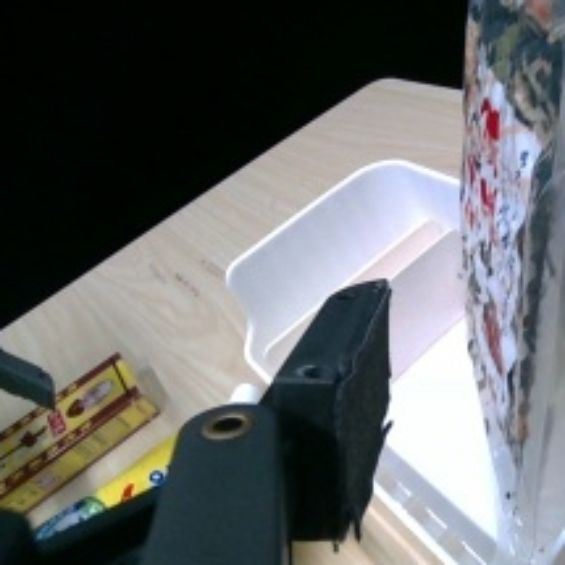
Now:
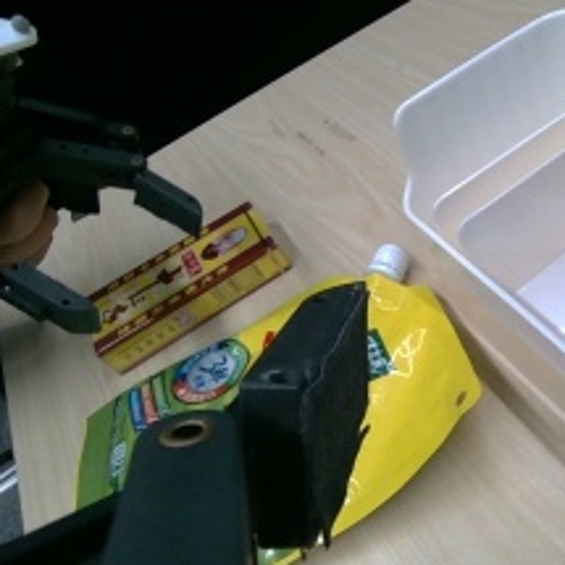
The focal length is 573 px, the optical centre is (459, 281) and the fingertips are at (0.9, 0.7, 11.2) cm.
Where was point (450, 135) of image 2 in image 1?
[285, 281]
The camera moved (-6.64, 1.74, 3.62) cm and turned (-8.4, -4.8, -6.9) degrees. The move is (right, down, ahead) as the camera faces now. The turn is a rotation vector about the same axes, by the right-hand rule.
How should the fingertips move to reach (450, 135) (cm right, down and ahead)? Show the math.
In image 1: (285, 281)
Lens distortion: small
With the camera's turn undone = (285, 281) rotated by (8.4, 4.8, 6.9) degrees = (341, 179)
Parallax in x = 341 - 450 = -109 px
Pixels from centre = 341 - 459 = -118 px
Depth = (focal length · move right - pixels from centre · move ahead) / parallax = (573 · (-6.64) - (-118) · 3.62) / (-109) = (-3804.72 - (-427.16)) / (-109) = -3377.56 / (-109) = 31.0 cm
Right of the camera = (x - centre x) · depth / focal length = (450 - 459) · 31.0 / 573 = -0.5 cm
Down from the camera = (y - centre y) · depth / focal length = (135 - 281) · 31.0 / 573 = -7.9 cm
From the fingertips = (right, down, depth) - fingertips = (-0.5, -7.9, 31.0) - (0.9, 0.7, 11.2) = (-1.4, -8.6, 19.8) cm
Between the fingers? no
